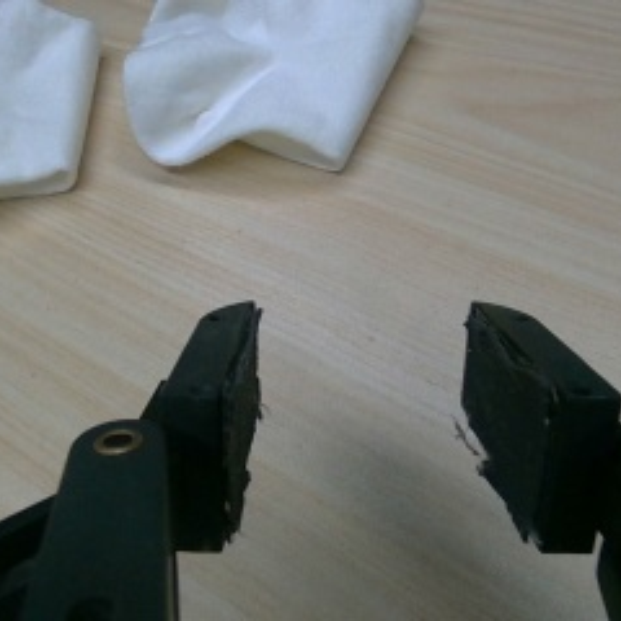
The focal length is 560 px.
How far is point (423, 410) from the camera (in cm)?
13.5
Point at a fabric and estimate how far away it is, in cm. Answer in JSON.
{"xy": [262, 71], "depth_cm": 18.5}
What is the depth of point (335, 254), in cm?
16.3
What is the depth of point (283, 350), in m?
0.148
